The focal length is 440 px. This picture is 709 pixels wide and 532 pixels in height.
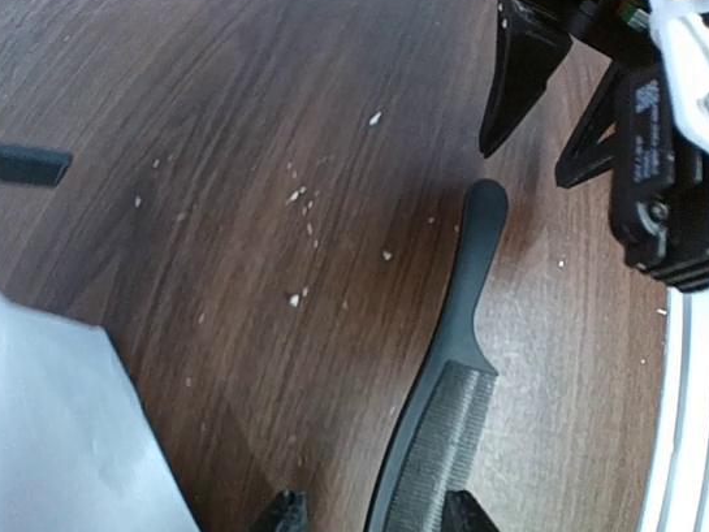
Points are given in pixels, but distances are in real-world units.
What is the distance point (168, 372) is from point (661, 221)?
0.563ft

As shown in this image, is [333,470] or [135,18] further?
[135,18]

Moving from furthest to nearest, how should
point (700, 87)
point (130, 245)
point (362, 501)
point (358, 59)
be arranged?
point (358, 59) > point (130, 245) > point (362, 501) > point (700, 87)

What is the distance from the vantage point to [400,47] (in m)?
0.24

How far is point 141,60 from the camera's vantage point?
22.3cm

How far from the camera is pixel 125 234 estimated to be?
7.17 inches

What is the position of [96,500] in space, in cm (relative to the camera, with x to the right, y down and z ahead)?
(-6.8, 6.0, 8.9)

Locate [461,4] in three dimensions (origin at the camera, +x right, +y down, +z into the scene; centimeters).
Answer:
(7.4, -18.6, 26.8)

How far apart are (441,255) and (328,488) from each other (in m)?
0.11

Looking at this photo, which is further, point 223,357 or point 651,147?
point 223,357

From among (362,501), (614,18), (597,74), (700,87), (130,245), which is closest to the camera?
(700,87)

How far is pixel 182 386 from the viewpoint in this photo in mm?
161

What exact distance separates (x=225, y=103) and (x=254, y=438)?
16.5 cm

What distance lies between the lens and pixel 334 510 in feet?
0.49

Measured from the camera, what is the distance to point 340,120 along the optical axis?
0.21 meters

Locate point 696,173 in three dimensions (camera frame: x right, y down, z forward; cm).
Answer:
(6.5, -1.9, 6.5)

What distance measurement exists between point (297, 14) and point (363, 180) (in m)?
0.13

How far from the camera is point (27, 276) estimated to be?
0.557 feet

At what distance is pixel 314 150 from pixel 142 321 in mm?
112

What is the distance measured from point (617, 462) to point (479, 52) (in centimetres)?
24.5

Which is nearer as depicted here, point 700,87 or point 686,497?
point 700,87

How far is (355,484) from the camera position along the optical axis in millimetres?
154

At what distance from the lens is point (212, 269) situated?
0.591 feet
